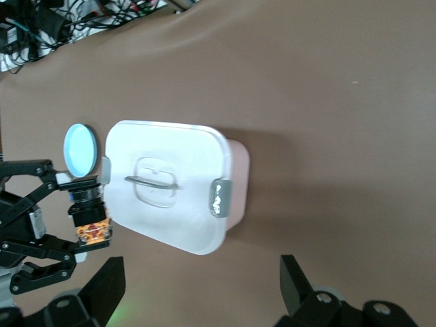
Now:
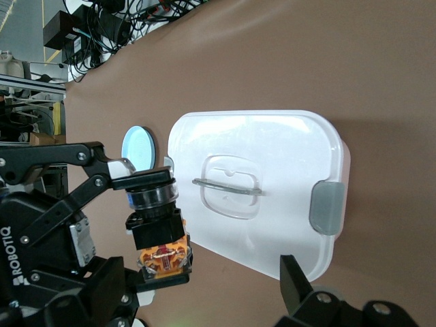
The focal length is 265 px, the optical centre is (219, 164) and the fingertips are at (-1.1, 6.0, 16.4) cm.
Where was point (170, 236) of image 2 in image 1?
[97, 218]
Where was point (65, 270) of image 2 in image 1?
[25, 241]
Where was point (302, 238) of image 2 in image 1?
[204, 221]
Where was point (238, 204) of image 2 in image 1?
[161, 196]
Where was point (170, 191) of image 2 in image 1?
[97, 191]
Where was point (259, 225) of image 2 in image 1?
[176, 212]
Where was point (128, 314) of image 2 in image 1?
[69, 268]
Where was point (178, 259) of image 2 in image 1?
[102, 232]
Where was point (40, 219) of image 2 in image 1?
[10, 210]
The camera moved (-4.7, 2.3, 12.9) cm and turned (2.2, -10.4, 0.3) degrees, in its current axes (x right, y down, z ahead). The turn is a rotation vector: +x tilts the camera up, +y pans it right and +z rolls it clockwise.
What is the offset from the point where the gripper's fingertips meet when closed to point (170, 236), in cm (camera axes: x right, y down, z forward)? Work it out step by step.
In image 1: (97, 218)
Lens distortion: small, but there's too little parallax to triangulate reliably
Depth by eye: about 18.0 cm
Right of the camera = (x - centre x) * depth / focal length = (170 - 219) * 18.0 / 265 = -3.3 cm
Down from the camera = (y - centre y) * depth / focal length = (236 - 164) * 18.0 / 265 = 4.9 cm
Offset = (right, down, depth) - fingertips = (-3.3, 4.9, 18.0) - (-1.1, 6.0, 16.4) = (-2.2, -1.1, 1.6) cm
Between the fingers? no
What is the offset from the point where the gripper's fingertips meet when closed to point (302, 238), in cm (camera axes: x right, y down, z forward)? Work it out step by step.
In image 1: (204, 221)
Lens distortion: small
With the camera's turn undone = (204, 221) rotated by (-2.2, 10.4, -0.3) degrees = (253, 232)
Shift in x = 253 - 302 = -49 px
Pixels from centre = 253 - 219 = 34 px
Depth = (focal length * move right - pixels from centre * move ahead) / shift = (265 * (-4.7) - 34 * 12.9) / (-49) = (-1245.5 - 438.6) / (-49) = -1684.1 / (-49) = 34.4 cm
Right of the camera = (x - centre x) * depth / focal length = (302 - 219) * 34.4 / 265 = 10.8 cm
Down from the camera = (y - centre y) * depth / focal length = (238 - 164) * 34.4 / 265 = 9.6 cm
Offset = (right, down, depth) - fingertips = (10.8, 9.6, 34.4) - (-1.1, 6.0, 16.4) = (11.9, 3.6, 18.0) cm
Between the fingers? no
